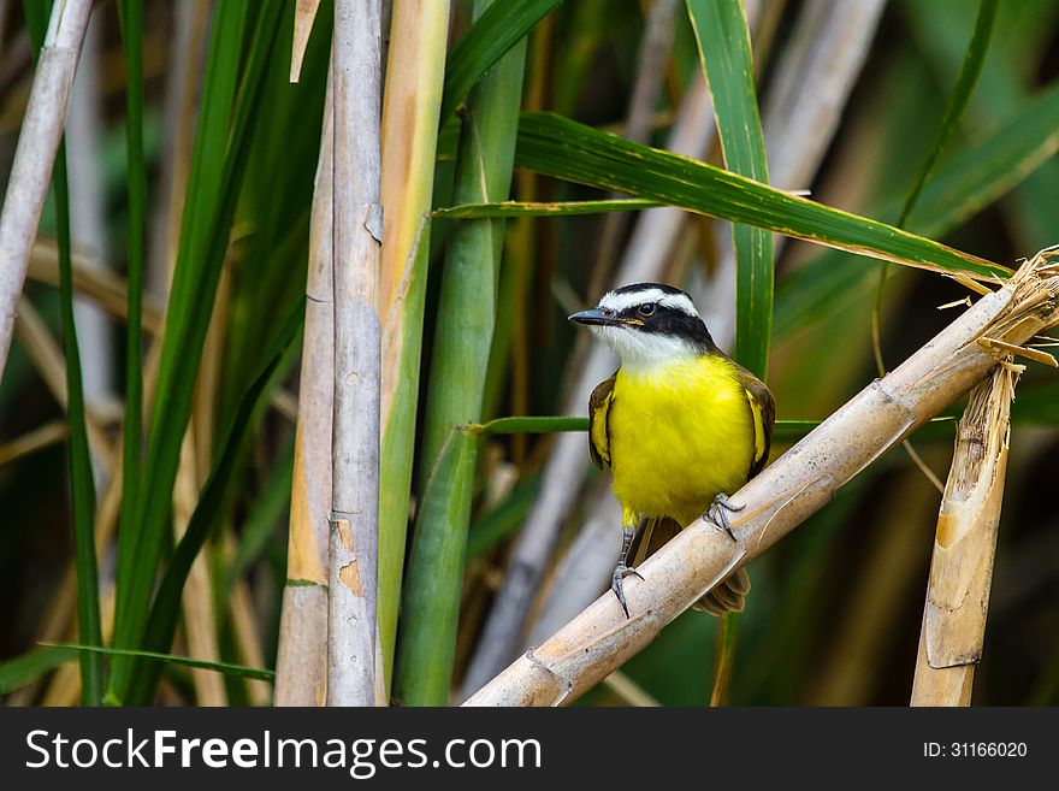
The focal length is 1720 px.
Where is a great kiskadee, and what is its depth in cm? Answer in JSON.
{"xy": [673, 425], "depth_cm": 103.0}
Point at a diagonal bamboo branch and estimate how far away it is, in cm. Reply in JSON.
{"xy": [965, 548], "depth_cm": 76.3}
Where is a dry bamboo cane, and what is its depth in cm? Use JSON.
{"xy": [313, 461], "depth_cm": 80.0}
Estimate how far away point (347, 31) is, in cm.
76.0
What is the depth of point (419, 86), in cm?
78.7
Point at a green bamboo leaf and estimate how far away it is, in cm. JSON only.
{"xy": [721, 193], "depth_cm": 77.4}
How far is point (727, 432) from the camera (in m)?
1.03
